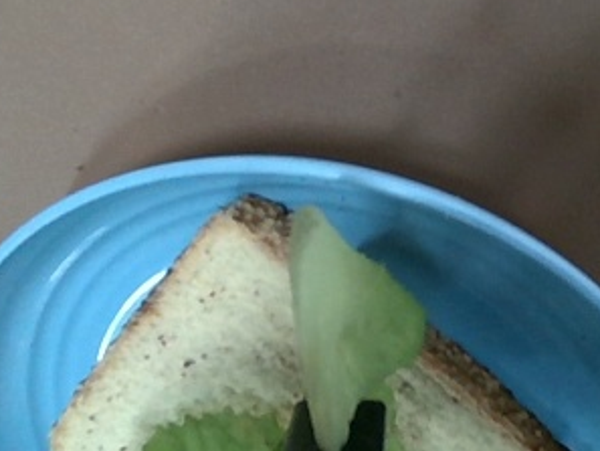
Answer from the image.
1. From the camera, how far is the spot at (332, 375)? No need to be exact. Tell me briefly.
Close to 0.15 m.
2. the depth at the spot at (512, 213)? No need to be exact. Tell me briefly.
0.17 m from the camera.
3. Is the spot at (300, 118) less than 0.3 m away from where the picture was taken? Yes or no?
yes
4. Determine whether the spot at (89, 85) is located at a distance greater than 0.4 m from the camera. Yes or no?
no
5. Camera-wise, the spot at (328, 401) or the spot at (546, 229), which is closer? Tell me briefly.
The spot at (328, 401), I think.
6. How far into the scene is the spot at (439, 354), counting from the camera? No need to be exact. Tell me briefly.
It's about 0.18 m away.
